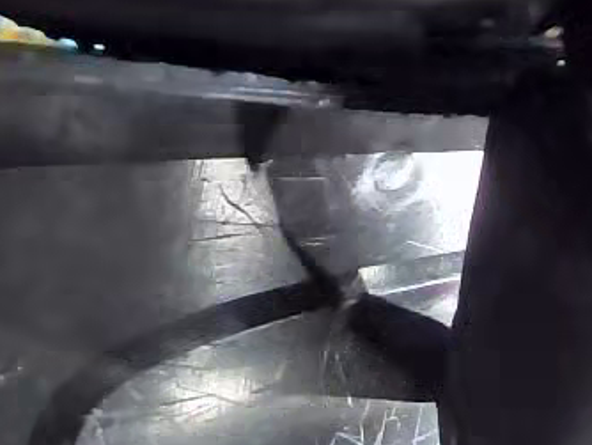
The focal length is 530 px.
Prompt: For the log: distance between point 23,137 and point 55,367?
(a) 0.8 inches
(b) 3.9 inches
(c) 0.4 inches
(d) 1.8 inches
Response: (d) 1.8 inches

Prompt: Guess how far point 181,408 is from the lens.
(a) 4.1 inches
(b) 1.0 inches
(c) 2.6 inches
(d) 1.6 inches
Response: (a) 4.1 inches

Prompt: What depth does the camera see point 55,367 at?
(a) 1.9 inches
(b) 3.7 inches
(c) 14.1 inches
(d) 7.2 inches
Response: (b) 3.7 inches

